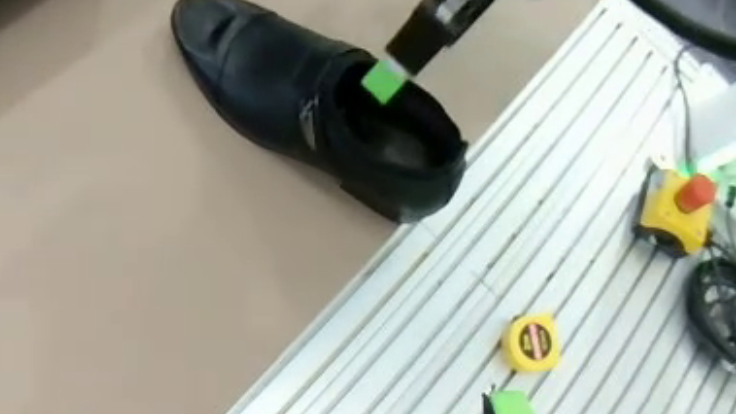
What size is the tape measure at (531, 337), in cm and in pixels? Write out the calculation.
Real span ≈ 5.8 cm
Opposite edges: (531, 315), (531, 372)
Span in the image = 372 - 315 = 57 px
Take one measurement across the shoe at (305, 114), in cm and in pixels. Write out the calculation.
Real span ≈ 9.8 cm
Opposite edges: (283, 154), (345, 44)
Span in the image = √((345 - 283)² + (154 - 44)²) = 126 px
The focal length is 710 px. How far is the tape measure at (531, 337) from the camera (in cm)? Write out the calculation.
Depth = focal length · real span / span in the image = 710 · 5.8 / 57 = 72.2 cm
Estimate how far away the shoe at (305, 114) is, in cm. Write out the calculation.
Depth = focal length · real span / span in the image = 710 · 9.8 / 126 = 55.2 cm
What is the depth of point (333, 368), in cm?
66.3
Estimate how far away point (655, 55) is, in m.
0.89
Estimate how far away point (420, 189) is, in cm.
50.5
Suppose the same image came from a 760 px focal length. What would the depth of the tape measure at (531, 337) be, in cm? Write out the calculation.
Depth = focal length · real span / span in the image = 760 · 5.8 / 57 = 77.3 cm
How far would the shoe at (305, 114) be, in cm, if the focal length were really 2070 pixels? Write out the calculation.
Depth = focal length · real span / span in the image = 2070 · 9.8 / 126 = 161.0 cm
